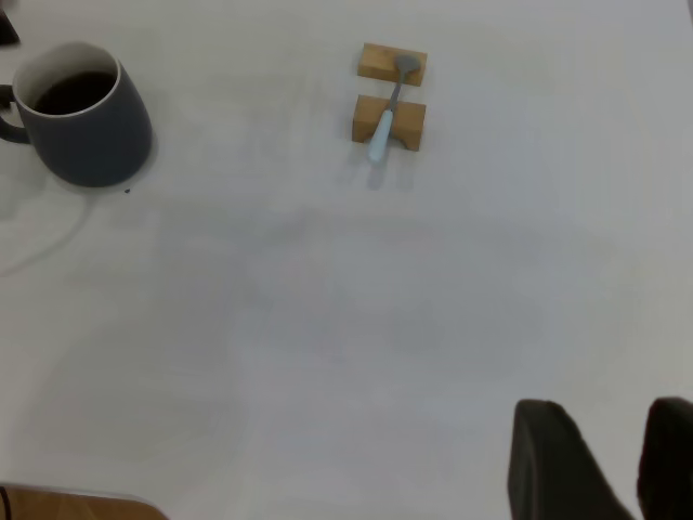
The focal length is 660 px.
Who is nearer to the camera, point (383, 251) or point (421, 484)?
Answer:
Point (421, 484)
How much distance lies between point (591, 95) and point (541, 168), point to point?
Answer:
Approx. 4.3 in
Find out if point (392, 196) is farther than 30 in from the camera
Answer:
No
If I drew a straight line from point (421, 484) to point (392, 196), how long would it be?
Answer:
Approx. 9.6 in
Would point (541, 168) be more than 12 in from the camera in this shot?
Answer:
Yes
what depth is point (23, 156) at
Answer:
Approx. 23.0 in
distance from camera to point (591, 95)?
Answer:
Approx. 25.4 in
